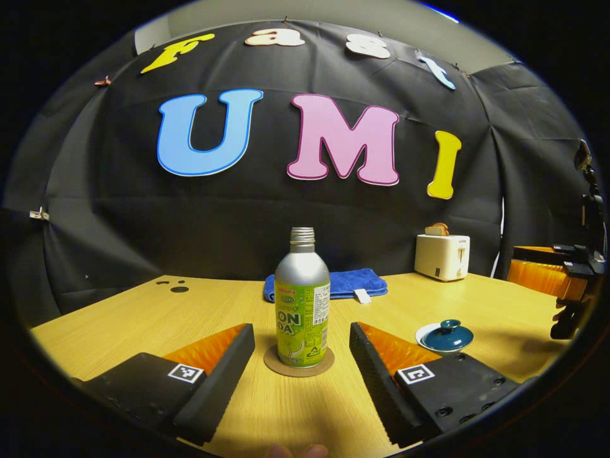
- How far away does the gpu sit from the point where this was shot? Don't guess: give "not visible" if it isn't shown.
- not visible
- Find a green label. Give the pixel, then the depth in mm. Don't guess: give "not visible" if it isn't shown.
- (302,299), 196 millimeters
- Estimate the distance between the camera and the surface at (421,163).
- about 624 millimeters
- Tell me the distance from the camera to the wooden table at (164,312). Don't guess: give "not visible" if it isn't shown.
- about 315 millimeters
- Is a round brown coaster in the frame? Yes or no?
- yes
